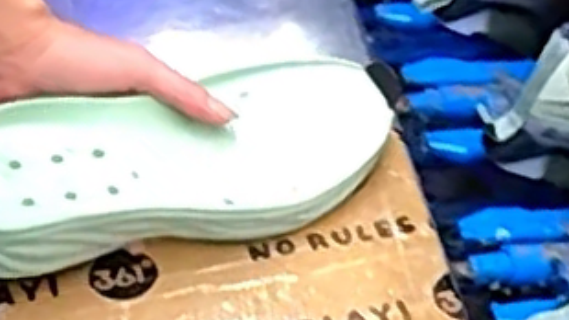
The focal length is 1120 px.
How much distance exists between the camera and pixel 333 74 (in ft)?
2.06

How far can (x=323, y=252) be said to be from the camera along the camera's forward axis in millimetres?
579

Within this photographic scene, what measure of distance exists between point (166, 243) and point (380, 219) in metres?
0.12

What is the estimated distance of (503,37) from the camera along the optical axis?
774 millimetres

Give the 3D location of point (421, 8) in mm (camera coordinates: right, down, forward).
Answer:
(95, -105, 777)

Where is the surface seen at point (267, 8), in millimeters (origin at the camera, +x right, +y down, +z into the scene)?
(-12, -100, 736)

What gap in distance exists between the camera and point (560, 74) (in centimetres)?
62.6

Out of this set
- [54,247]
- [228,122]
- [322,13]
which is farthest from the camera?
[322,13]

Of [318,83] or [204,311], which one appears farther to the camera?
[318,83]

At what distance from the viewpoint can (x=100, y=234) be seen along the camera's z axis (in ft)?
1.74

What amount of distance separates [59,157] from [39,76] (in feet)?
0.14

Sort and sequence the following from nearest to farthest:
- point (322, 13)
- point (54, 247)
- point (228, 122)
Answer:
point (54, 247), point (228, 122), point (322, 13)

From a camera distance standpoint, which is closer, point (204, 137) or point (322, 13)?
point (204, 137)

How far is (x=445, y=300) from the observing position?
0.56 metres

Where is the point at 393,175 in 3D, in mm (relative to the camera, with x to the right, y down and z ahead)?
(60, 9, 622)

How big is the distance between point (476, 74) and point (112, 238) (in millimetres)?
324

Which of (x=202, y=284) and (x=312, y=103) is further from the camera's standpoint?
(x=312, y=103)

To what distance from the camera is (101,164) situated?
56.3 cm

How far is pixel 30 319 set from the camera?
538 millimetres

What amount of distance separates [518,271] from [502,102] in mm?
145

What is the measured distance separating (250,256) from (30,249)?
0.384 ft

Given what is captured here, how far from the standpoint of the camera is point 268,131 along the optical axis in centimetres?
61.2

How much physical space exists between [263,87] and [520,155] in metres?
0.16
